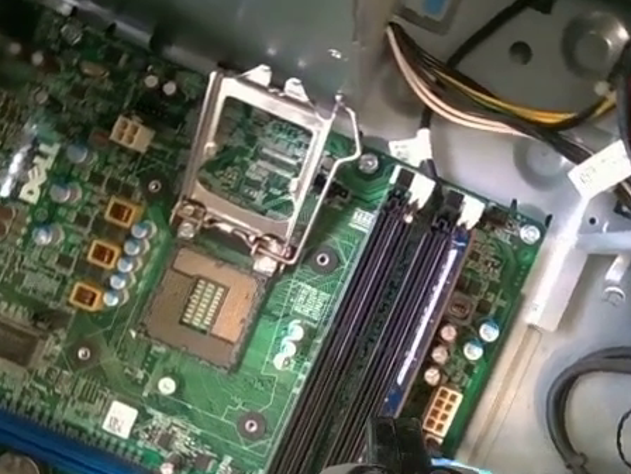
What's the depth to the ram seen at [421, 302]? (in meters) Depth: 0.220 m.
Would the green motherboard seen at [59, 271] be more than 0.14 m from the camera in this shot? yep
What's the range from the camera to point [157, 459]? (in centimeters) It's about 23.1 cm away.
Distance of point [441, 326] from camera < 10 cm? nope
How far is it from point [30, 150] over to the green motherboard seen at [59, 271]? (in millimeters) My estimate is 51 mm.
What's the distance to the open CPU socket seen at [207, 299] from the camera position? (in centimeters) I'd estimate 23.0 cm.
